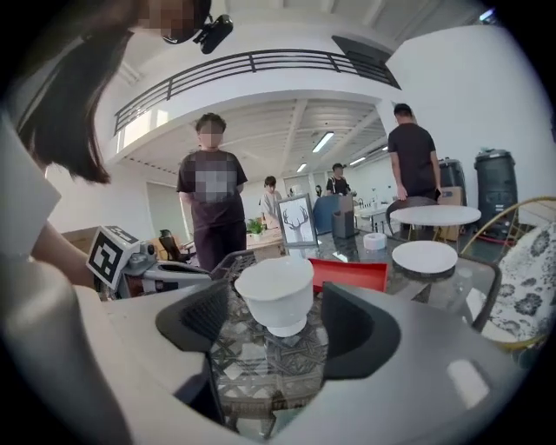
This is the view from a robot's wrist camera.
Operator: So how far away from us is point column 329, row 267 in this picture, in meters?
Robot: Close to 0.298 meters.
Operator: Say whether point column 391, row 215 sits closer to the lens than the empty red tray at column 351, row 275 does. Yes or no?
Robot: no
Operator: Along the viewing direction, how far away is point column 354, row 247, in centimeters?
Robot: Roughly 39.1 centimeters.
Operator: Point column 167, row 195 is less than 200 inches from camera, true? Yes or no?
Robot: yes
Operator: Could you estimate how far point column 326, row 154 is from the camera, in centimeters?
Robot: I'd say 466.6 centimeters.
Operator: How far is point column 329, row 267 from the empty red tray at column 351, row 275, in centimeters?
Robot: Looks like 6.0 centimeters.
